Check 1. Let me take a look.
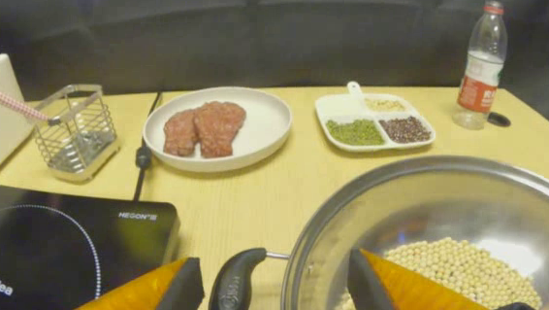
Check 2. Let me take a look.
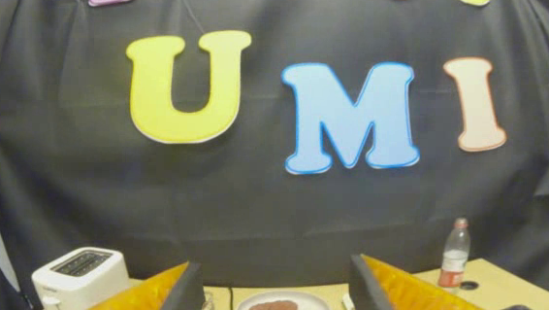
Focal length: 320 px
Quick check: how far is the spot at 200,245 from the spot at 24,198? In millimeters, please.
Approx. 589 millimeters.
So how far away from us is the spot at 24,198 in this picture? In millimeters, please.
Approx. 731 millimeters.
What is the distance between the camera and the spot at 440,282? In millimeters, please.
Approx. 629 millimeters.
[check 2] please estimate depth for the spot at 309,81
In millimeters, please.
Approx. 797 millimeters.
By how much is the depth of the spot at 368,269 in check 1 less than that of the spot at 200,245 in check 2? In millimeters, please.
646 millimeters.
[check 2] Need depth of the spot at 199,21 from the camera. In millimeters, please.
Approx. 789 millimeters.
